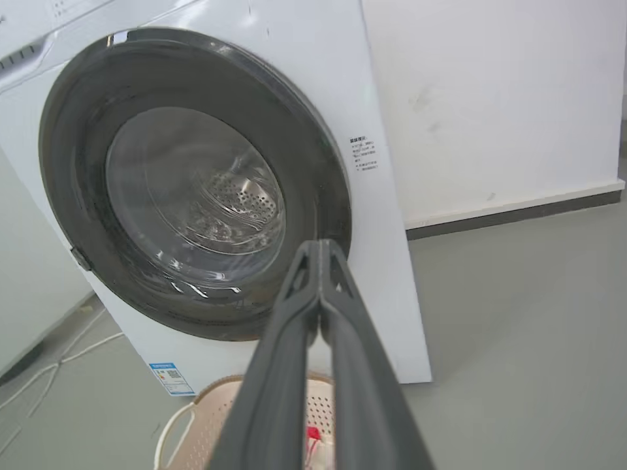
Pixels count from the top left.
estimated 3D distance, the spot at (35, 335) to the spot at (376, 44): 59.6 in
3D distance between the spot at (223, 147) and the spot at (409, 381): 22.0 in
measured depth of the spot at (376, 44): 34.3 in
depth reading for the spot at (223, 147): 19.4 in
